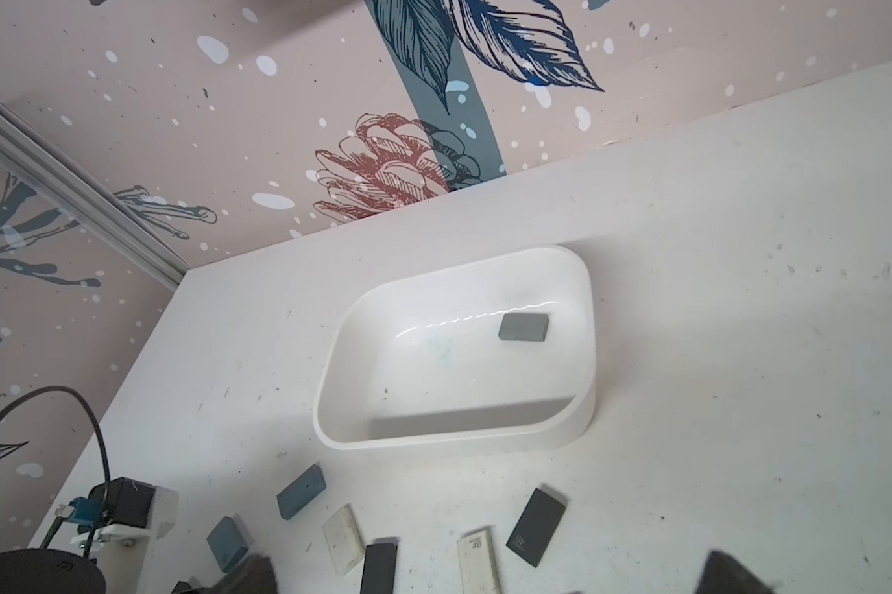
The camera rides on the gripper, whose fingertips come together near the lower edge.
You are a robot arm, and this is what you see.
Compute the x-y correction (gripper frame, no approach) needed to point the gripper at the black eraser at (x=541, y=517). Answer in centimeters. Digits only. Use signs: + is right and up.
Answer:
[4.0, -17.0]
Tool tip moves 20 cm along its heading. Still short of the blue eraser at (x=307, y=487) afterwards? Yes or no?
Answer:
Yes.
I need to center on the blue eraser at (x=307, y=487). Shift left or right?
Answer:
left
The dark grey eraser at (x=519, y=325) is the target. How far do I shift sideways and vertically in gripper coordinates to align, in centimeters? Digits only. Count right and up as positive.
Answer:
[3.1, -9.8]
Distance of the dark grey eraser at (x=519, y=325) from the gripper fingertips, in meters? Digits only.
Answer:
0.333
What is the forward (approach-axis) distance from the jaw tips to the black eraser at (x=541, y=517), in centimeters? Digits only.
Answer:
16.6
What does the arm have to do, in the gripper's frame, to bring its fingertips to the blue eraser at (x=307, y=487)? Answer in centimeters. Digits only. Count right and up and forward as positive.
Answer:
[-16.8, -22.0, 24.1]
